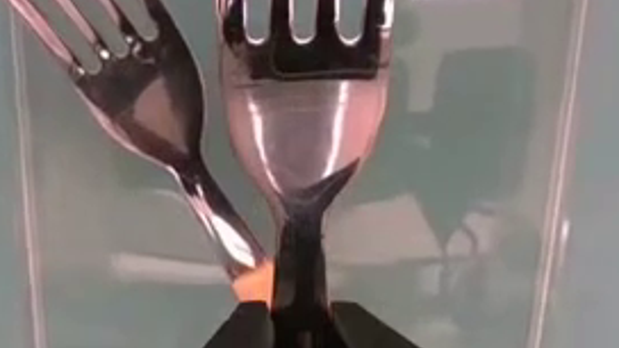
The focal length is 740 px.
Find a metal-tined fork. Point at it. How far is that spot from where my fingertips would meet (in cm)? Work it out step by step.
Where the fingertips would meet: pixel (315, 341), depth: about 10.9 cm
Metal-tined fork: pixel (306, 85), depth: about 10.4 cm
Ahead = object depth - fingertip depth = 10.4 - 10.9 = -0.5 cm
Right of the fingertips: about -0.2 cm
Down from the fingertips: about -3.7 cm
Total distance = sqrt(ahead^2 + right^2 + down^2) = sqrt((-0.5)^2 + (-0.2)^2 + (-3.7)^2) = 3.7 cm
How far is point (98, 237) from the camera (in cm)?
18.0
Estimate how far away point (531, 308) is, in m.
0.177
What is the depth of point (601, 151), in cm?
16.2
